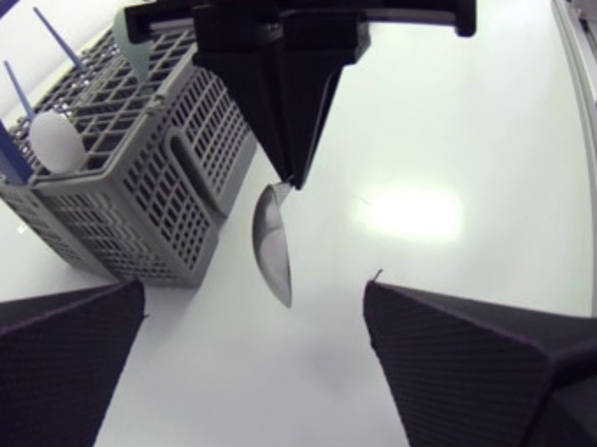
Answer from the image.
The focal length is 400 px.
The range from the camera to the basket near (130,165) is 19.2 cm.
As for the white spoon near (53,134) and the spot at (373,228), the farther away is the spot at (373,228).
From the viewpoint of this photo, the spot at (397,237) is 25.9 cm away.
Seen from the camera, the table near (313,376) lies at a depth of 21.5 cm.
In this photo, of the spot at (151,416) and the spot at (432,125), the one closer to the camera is the spot at (151,416).
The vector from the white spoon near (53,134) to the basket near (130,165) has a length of 4.5 cm.
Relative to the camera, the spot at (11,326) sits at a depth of 4.9 cm.
